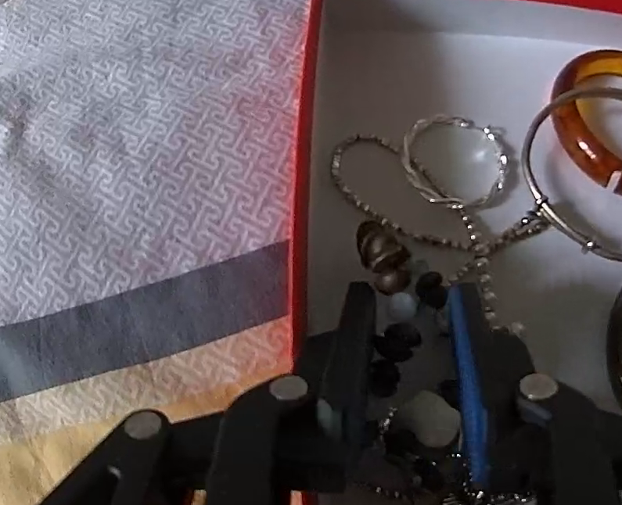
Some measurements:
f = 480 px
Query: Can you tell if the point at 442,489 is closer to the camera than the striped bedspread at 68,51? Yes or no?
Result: Yes.
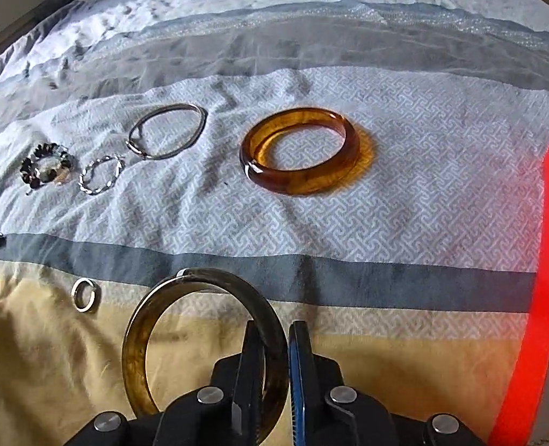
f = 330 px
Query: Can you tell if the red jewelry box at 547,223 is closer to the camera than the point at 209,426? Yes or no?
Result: No.
